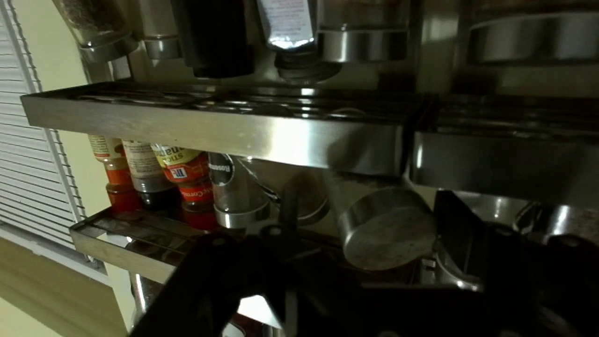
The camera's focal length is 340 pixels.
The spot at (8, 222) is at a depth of 829 mm.
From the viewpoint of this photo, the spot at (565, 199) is 128 mm away.
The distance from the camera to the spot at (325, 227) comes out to 289 mm.
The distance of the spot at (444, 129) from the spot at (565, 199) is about 50 mm.
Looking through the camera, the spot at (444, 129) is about 147 mm away.
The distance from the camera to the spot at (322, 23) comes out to 160 mm.
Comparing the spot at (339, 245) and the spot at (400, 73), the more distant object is the spot at (339, 245).
